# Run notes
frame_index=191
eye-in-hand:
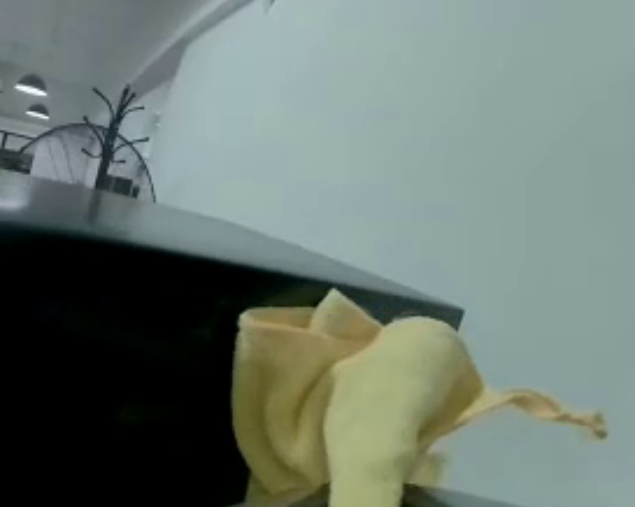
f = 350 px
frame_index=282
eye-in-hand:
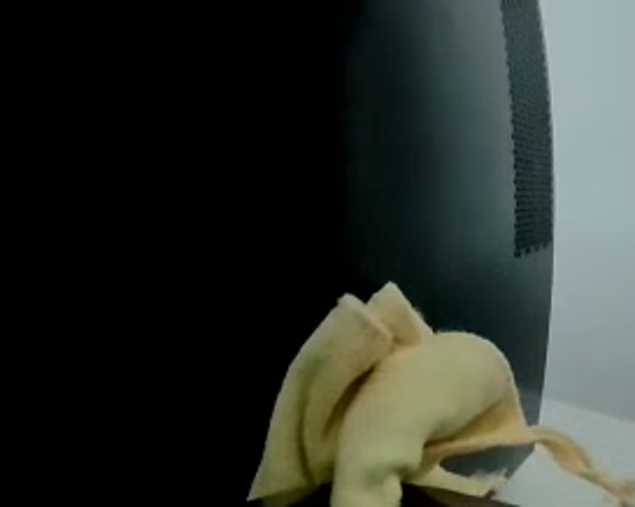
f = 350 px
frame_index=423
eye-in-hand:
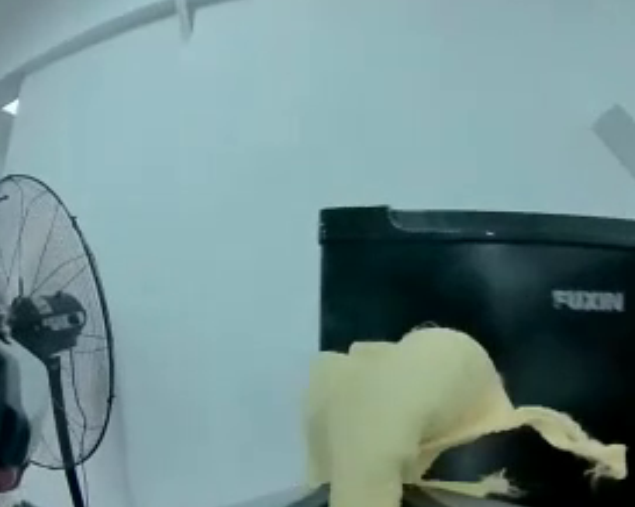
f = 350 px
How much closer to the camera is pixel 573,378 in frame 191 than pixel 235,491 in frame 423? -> 59.9cm
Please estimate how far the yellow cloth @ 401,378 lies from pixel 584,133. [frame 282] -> 47.0cm
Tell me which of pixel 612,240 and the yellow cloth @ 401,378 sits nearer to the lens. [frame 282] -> the yellow cloth @ 401,378
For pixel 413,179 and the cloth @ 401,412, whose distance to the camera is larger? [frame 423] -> pixel 413,179
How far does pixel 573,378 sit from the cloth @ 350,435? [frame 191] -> 37.5cm
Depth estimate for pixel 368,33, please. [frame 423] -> 99.2cm
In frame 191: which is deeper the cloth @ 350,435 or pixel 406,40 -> pixel 406,40
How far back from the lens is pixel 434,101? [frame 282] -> 14.6cm
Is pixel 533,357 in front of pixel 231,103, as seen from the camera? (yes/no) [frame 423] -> yes
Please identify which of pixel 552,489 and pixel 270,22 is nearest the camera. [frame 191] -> pixel 552,489
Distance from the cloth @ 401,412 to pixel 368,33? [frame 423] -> 114.5cm
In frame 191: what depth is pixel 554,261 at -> 38.3cm
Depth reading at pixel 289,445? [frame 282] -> 10.0cm
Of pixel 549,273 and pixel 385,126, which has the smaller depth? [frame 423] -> pixel 549,273
